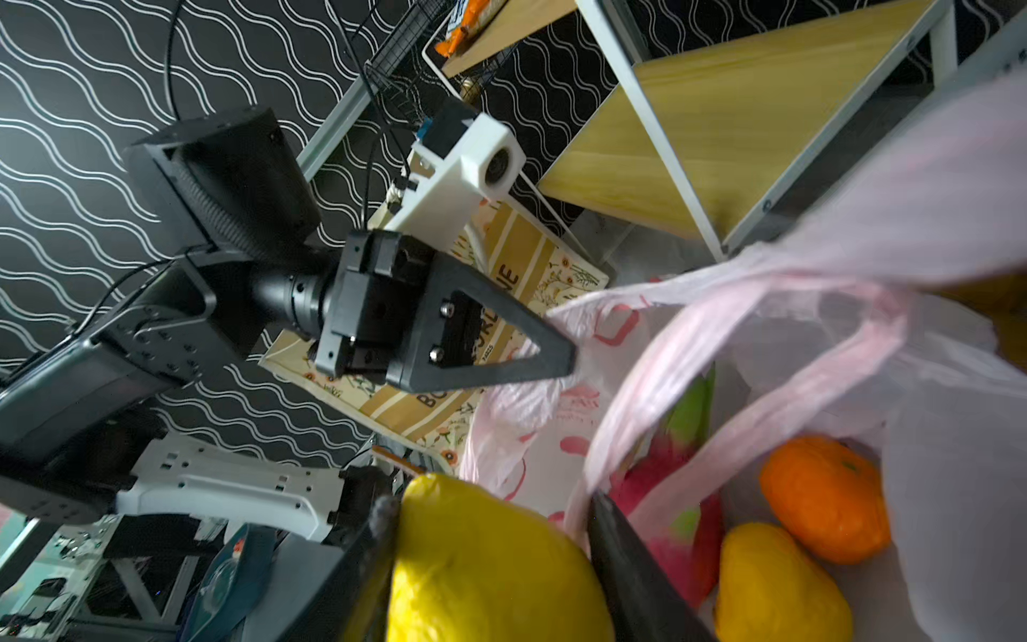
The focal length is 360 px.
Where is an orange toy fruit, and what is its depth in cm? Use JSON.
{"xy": [828, 495], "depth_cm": 22.6}
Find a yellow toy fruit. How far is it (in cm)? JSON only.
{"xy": [488, 578], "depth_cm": 7.1}
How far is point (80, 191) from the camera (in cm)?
46.6
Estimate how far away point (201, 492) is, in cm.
35.7
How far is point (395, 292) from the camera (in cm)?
16.8
